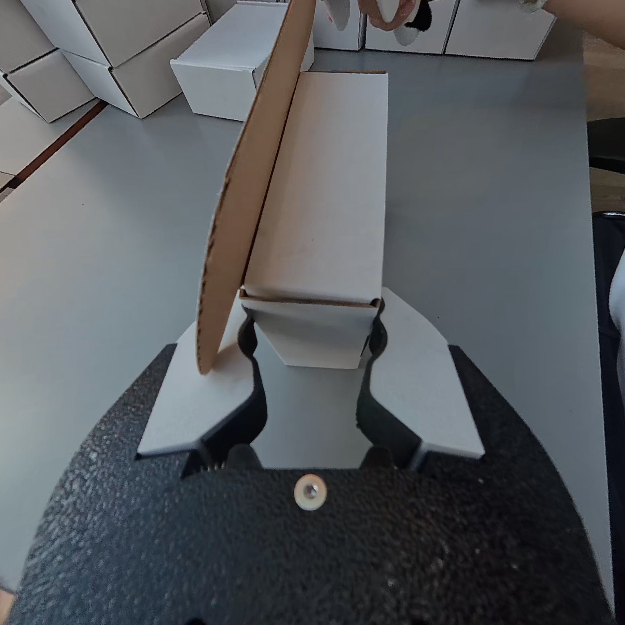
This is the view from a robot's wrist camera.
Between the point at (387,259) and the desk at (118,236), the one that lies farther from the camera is the desk at (118,236).
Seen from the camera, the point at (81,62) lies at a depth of 31.9 centimetres.
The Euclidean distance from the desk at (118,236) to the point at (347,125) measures 25.1 centimetres.
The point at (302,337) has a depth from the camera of 13.2 centimetres.
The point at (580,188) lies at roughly 23.8 centimetres from the camera.
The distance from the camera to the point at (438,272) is 21.5 centimetres.
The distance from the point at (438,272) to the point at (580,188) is 16.3 centimetres.
